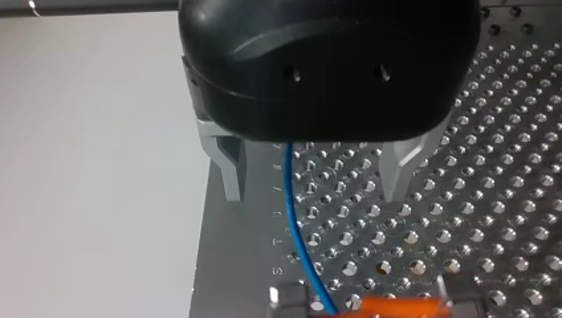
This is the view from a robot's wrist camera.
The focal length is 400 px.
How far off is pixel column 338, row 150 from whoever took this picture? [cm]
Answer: 29.7
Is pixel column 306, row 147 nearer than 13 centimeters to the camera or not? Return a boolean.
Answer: false
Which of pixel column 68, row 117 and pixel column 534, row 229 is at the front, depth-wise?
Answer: pixel column 534, row 229
